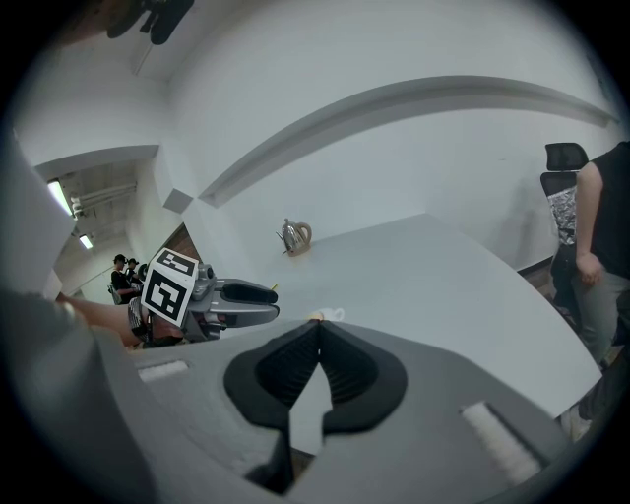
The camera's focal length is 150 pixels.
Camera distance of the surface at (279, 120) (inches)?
About 25.6 in.
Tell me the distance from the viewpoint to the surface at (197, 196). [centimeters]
About 103.3 cm.
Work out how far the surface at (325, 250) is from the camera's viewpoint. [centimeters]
About 80.7 cm.
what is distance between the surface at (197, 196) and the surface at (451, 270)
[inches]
About 64.7 in.
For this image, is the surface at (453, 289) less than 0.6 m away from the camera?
Yes.
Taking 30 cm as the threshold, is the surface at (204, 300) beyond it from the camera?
No.
